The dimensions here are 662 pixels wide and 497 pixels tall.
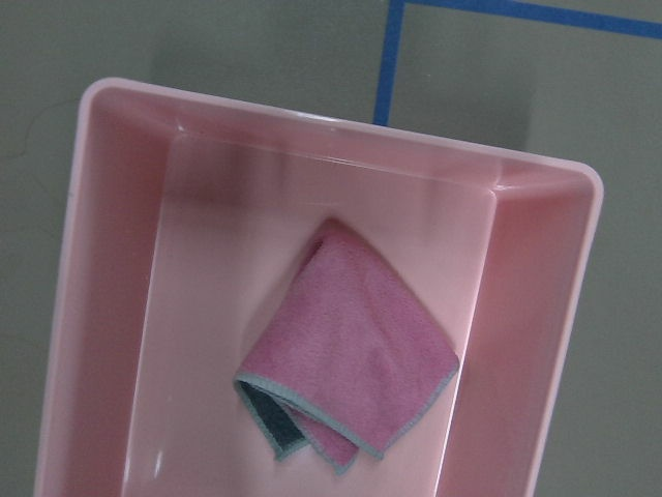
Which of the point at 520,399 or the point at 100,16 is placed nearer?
the point at 520,399

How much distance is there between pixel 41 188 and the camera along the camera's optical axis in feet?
1.039

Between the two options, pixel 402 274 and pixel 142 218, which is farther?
pixel 402 274

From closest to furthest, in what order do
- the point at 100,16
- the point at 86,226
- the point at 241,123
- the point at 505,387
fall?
the point at 86,226 → the point at 241,123 → the point at 505,387 → the point at 100,16

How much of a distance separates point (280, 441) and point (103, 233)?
18.3 centimetres

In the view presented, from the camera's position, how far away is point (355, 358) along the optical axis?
0.313m

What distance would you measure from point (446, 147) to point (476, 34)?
0.441 feet

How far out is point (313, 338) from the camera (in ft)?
0.946

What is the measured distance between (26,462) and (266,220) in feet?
0.795

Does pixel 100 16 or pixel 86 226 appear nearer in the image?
pixel 86 226

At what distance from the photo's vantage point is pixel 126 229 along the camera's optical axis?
0.897 ft

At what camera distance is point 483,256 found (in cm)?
32.9

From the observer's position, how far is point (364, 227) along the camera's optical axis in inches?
12.78

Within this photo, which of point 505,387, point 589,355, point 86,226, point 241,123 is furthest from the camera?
point 589,355

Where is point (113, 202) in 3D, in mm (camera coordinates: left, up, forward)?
(115, 23, 251)

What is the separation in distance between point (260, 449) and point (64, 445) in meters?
0.132

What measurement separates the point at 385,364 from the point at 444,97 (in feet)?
0.595

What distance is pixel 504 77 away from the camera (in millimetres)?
318

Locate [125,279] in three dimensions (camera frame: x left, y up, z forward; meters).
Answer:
(0.122, -0.019, 0.284)

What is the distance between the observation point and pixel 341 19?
311mm

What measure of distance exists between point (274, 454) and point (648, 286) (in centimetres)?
28.8

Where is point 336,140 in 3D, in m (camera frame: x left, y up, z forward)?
(-0.002, 0.057, 0.255)

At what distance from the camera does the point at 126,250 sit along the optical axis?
0.278 meters
